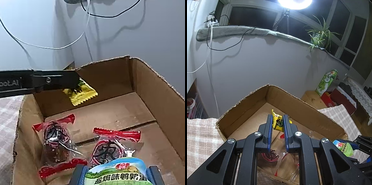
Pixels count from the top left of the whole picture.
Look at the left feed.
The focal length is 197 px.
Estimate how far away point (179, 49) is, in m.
0.569
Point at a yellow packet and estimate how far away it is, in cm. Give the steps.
Position in the image: (83, 93)
Edge pixels: (69, 100), (90, 86)
Apparent size = √((90 − 69)² + (100 − 86)²) = 25 px
Physical size ≈ 2.6 cm
Distance = focal length × physical size ÷ apparent size = 197 × 2.6 ÷ 25 = 20.5 cm
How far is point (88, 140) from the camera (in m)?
0.251
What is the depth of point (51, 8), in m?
0.611
